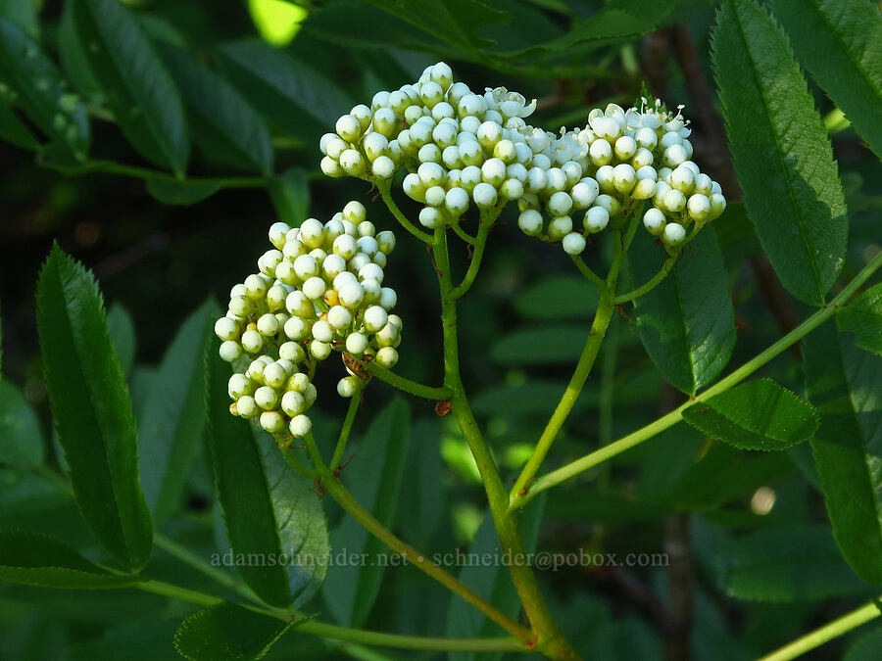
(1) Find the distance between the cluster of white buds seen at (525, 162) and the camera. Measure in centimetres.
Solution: approximately 18.1 cm
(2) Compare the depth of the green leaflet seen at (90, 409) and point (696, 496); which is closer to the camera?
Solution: the green leaflet seen at (90, 409)
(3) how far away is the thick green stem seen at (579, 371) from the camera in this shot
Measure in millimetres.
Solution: approximately 182 mm
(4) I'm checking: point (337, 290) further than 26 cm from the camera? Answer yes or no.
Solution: no
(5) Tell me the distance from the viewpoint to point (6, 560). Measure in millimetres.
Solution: approximately 176 mm
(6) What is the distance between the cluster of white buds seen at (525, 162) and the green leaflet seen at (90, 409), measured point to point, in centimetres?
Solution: approximately 6.6 cm
